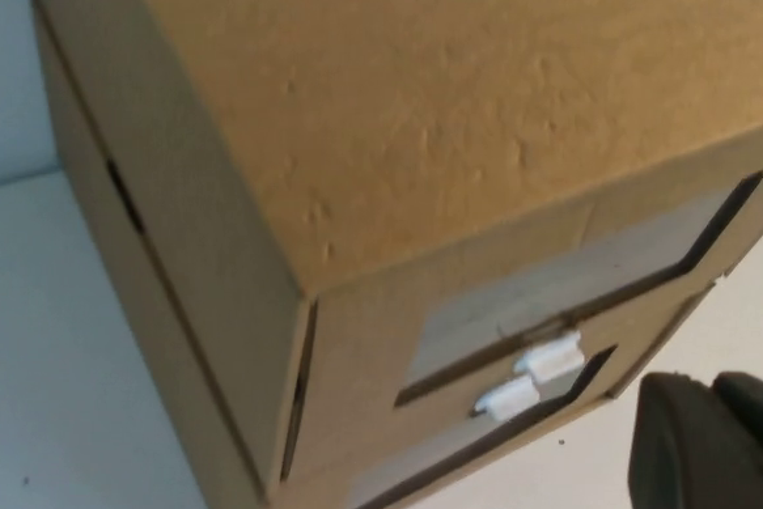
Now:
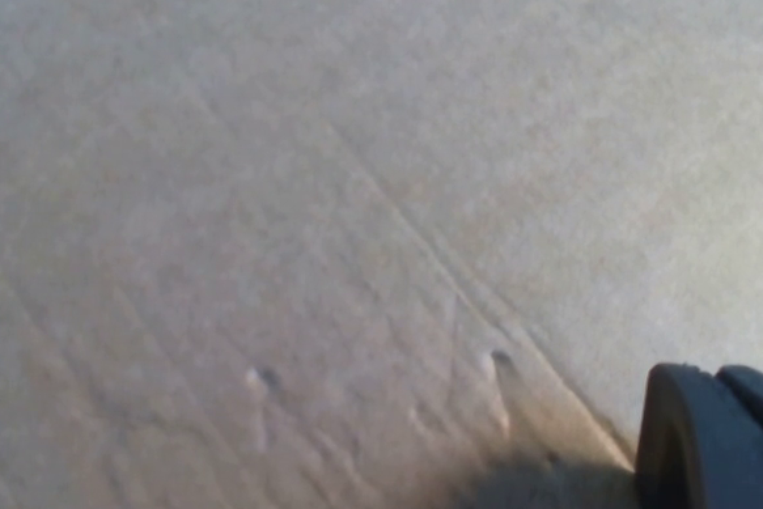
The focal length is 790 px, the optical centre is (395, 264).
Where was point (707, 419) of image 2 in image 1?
on the gripper
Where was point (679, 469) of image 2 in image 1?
on the gripper
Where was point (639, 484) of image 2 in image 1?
on the gripper
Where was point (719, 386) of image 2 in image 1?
on the gripper
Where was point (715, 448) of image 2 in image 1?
on the gripper
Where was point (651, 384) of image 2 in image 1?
on the gripper
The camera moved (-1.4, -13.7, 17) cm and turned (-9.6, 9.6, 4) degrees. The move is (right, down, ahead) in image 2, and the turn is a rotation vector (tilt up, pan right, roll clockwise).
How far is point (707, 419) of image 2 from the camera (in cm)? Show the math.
In image 1: it moves with the camera, so can't triangulate
Depth by eye ≈ 9.9 cm
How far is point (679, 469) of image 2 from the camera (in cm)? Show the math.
In image 1: it moves with the camera, so can't triangulate
Depth by eye ≈ 9.8 cm
